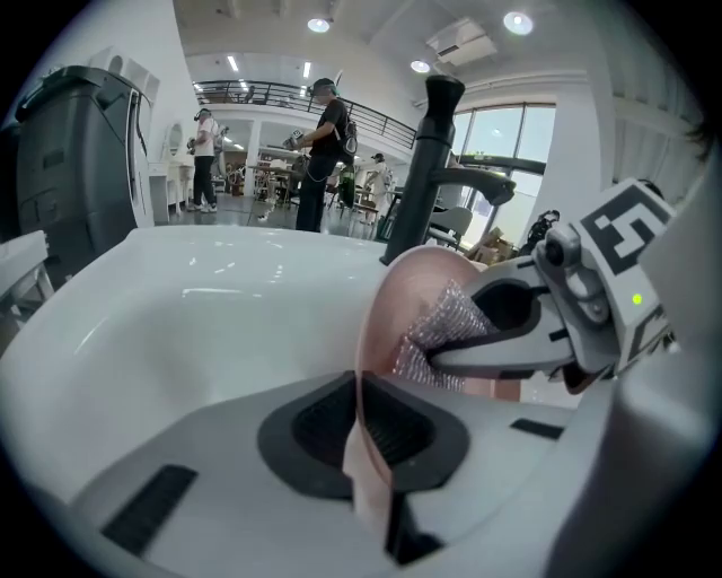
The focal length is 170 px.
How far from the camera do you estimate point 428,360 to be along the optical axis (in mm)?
118

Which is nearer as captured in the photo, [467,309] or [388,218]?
[467,309]

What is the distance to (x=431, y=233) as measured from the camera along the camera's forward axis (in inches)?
70.61

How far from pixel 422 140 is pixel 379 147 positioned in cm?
617.3

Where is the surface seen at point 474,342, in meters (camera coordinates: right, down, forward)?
(0.082, 0.038, 0.102)

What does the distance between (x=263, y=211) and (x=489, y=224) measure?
15.707 ft

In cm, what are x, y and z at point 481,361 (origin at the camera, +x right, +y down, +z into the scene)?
(8.1, 4.9, 9.1)

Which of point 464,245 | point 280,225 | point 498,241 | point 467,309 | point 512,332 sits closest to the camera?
point 512,332

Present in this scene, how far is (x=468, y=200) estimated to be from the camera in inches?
146.05

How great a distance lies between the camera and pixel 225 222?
1.712 m

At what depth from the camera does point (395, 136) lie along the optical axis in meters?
4.355

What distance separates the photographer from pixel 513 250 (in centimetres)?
241.6

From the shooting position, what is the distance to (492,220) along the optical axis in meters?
3.176

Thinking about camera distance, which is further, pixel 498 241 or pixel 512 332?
pixel 498 241

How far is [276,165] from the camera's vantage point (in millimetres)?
1088

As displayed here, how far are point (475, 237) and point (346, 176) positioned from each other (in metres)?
3.814

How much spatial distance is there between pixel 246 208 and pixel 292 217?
0.989 meters

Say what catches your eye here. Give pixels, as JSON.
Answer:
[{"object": "silver mesh scrubber", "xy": [442, 334]}, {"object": "pink plate", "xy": [412, 288]}]
